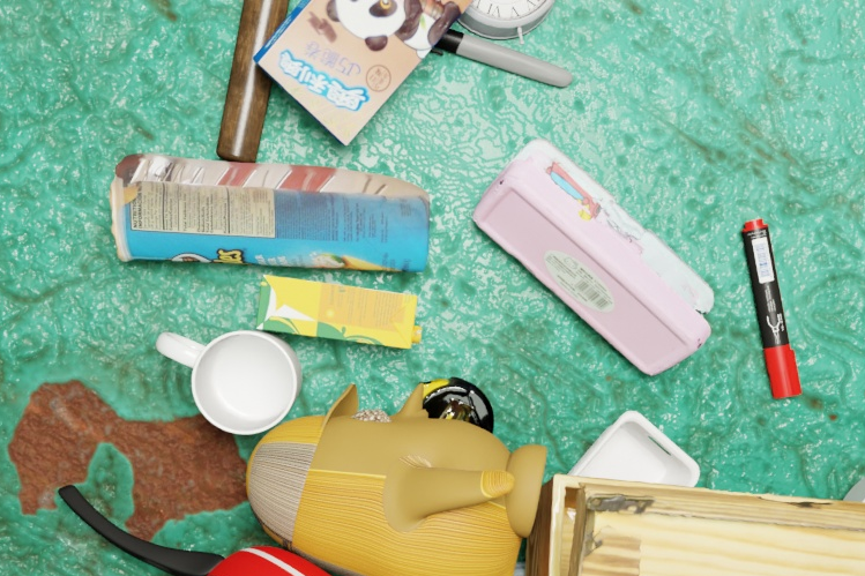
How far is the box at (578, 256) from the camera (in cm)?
83.1
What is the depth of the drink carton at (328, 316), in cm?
81.1
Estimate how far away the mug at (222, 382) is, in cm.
79.2
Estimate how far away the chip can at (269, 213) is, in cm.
79.4
